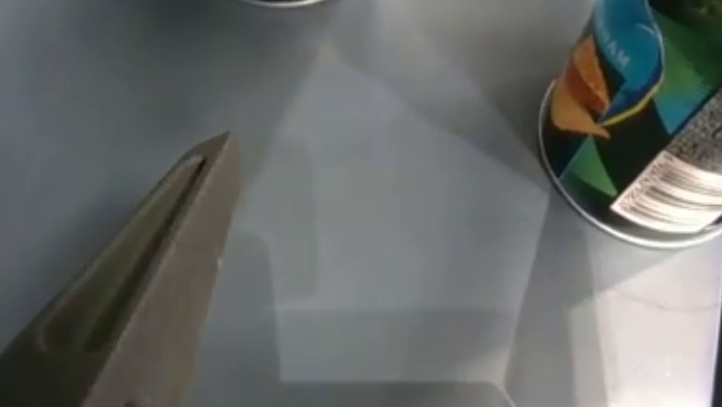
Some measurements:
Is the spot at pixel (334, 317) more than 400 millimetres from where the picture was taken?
No.
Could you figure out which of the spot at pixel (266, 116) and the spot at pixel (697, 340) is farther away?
The spot at pixel (266, 116).
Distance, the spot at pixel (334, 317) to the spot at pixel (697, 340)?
96 millimetres.
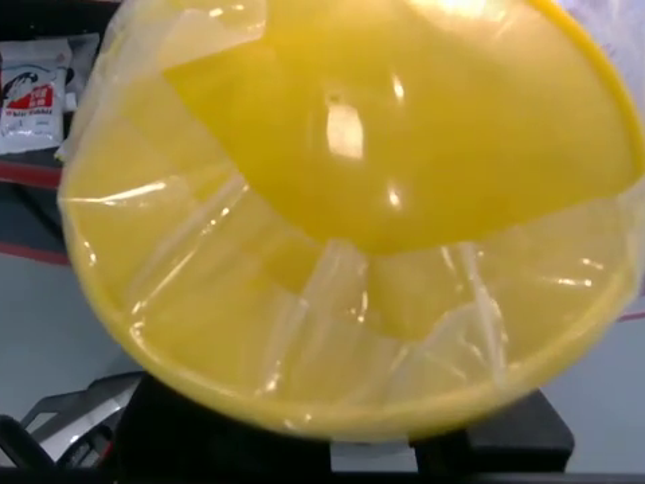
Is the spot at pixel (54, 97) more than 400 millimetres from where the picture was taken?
Yes.
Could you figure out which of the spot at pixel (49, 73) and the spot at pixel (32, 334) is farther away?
The spot at pixel (32, 334).
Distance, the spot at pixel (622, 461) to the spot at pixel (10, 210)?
1663 millimetres.
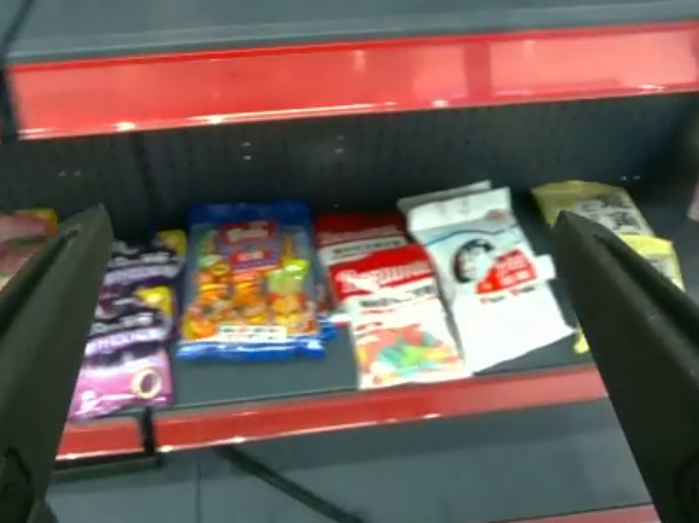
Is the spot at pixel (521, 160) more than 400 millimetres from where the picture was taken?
Yes.
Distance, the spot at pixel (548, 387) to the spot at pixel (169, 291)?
444 millimetres.
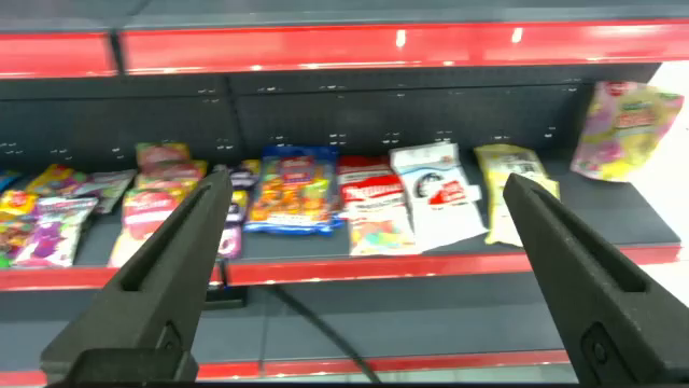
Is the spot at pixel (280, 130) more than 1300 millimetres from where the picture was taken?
No.
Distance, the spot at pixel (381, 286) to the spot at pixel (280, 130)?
520 millimetres.
